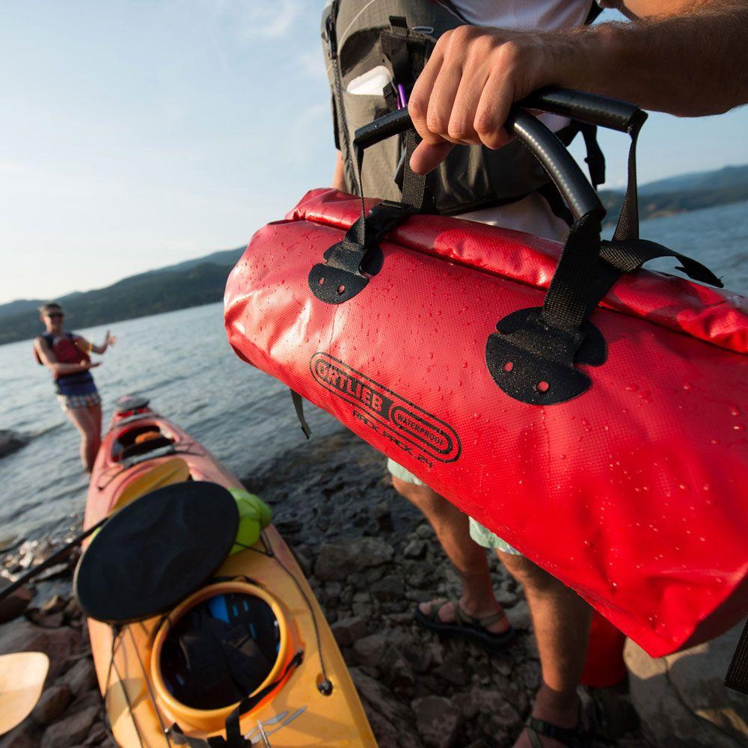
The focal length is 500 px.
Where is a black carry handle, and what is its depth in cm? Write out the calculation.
Pixel: (523, 133)
Endpoints: (360, 129), (591, 185)
Apparent size = √((591 - 360)² + (185 - 129)²) = 238 px
Physical size ≈ 26.4 cm
Distance from the camera = focal length · physical size / apparent size = 500 · 26.4 / 238 = 55.5 cm
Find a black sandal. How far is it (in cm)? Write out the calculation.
Pixel: (466, 626)
Endpoints: (416, 612), (513, 638)
Apparent size = √((513 - 416)² + (638 - 612)²) = 100 px
Physical size ≈ 24.0 cm
Distance from the camera = focal length · physical size / apparent size = 500 · 24.0 / 100 = 120.0 cm
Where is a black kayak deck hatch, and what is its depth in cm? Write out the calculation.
Pixel: (155, 551)
Endpoints: (81, 607), (232, 496)
Apparent size = √((232 - 81)² + (607 - 496)²) = 187 px
Physical size ≈ 41.8 cm
Distance from the camera = focal length · physical size / apparent size = 500 · 41.8 / 187 = 111.8 cm
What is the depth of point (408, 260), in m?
0.697
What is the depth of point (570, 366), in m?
0.557
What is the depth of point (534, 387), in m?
0.565
